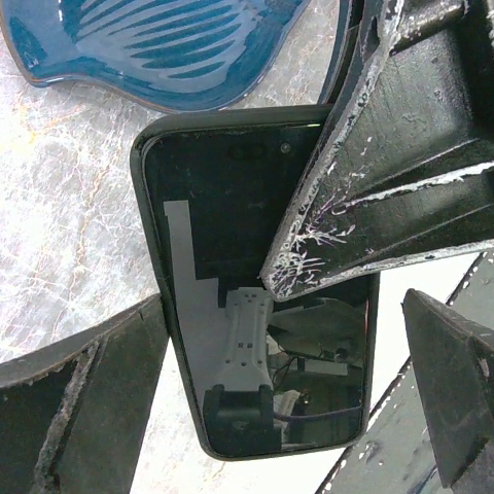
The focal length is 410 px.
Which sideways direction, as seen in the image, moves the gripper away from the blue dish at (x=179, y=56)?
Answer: right
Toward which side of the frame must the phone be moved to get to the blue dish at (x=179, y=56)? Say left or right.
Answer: left
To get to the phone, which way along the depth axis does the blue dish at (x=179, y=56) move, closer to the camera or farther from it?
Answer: closer
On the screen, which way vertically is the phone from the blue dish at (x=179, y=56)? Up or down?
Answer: down
